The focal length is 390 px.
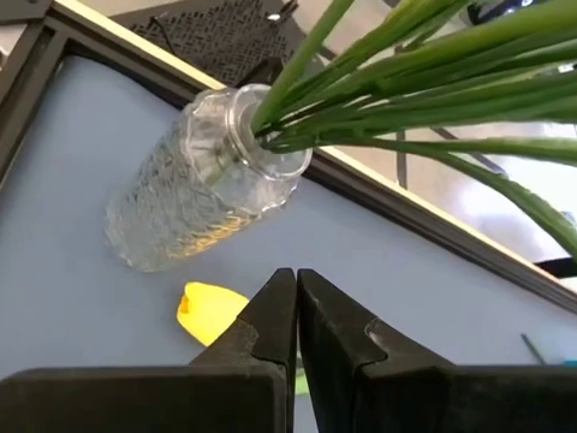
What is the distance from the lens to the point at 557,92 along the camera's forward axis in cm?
7.8

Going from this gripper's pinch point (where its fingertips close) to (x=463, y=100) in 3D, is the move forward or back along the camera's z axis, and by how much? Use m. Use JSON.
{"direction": "back", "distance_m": 0.019}

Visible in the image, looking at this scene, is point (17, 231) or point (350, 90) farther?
point (17, 231)

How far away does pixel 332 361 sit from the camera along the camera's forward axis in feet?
0.234

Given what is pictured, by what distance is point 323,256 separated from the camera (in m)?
0.310

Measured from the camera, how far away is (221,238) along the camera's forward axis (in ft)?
0.540

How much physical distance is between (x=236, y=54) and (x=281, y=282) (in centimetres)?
68.9

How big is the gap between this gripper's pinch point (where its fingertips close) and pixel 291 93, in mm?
58

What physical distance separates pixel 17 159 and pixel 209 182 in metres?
0.131

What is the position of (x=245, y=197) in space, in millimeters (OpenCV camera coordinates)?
(-15, -6, 135)

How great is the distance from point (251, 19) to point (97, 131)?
634 mm

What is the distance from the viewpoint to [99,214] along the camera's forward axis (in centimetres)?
21.0

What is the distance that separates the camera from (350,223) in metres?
0.341

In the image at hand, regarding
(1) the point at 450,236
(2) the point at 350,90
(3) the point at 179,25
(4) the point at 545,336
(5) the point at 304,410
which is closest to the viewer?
(2) the point at 350,90

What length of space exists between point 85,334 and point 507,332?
1.488 ft

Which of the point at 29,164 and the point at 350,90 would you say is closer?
the point at 350,90

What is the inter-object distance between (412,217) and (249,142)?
11.35 inches

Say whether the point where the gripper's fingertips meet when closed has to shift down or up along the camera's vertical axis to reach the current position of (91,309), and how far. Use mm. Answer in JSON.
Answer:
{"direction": "down", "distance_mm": 28}

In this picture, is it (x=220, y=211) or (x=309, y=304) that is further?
(x=220, y=211)

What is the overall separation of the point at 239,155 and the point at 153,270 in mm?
117

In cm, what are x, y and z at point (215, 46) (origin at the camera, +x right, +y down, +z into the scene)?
(-12.8, -29.8, 67.5)

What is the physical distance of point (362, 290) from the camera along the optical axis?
327 mm

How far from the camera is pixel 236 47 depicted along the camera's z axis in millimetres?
709

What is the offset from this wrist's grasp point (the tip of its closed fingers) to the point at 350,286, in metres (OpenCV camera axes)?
(0.048, 0.037, 0.209)

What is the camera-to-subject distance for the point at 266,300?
83 mm

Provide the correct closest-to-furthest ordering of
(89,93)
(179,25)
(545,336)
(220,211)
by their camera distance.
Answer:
(220,211) < (89,93) < (545,336) < (179,25)

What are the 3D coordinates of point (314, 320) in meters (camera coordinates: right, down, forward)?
(0.005, 0.022, 0.082)
